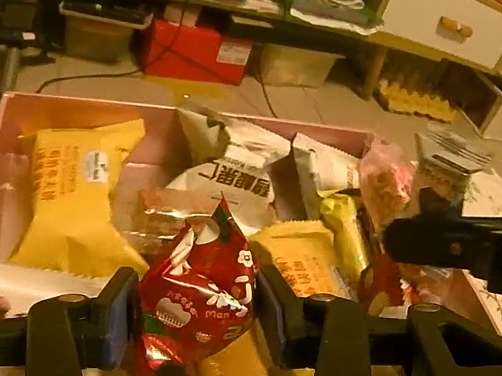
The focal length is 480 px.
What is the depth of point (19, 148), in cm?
26.6
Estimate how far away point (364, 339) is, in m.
0.082
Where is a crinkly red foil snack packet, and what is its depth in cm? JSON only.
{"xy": [196, 299], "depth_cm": 12.3}
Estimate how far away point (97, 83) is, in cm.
95.1
